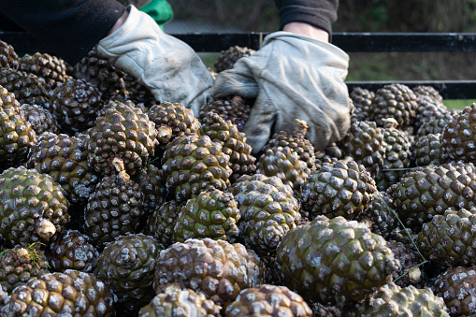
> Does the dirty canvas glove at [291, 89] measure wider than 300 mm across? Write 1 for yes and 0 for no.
0
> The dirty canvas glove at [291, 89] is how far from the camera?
793 mm.
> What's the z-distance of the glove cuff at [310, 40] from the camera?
837 mm.
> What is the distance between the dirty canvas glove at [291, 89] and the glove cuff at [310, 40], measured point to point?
81 mm.
